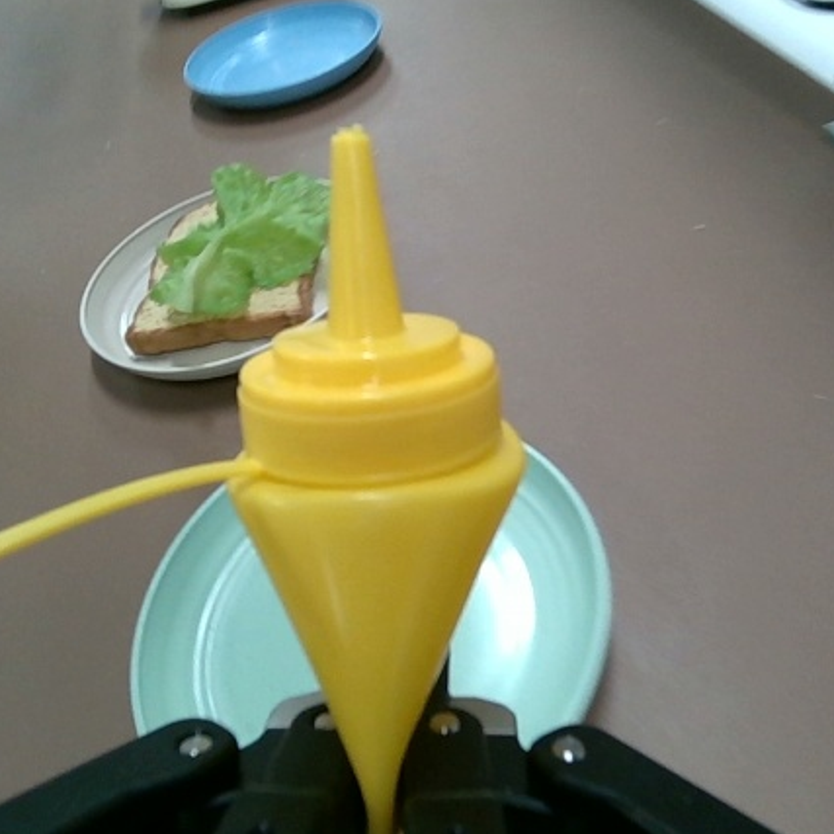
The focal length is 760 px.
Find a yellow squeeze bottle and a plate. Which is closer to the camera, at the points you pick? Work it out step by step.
Yellow squeeze bottle: pixel (387, 458), depth ≈ 9.9 cm
Plate: pixel (288, 53), depth ≈ 75.1 cm
Depths: 9.9 < 75.1
Answer: yellow squeeze bottle
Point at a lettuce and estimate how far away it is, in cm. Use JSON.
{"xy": [262, 243], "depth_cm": 47.7}
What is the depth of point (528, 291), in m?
0.461
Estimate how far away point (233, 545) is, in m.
0.355
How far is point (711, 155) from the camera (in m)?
0.527
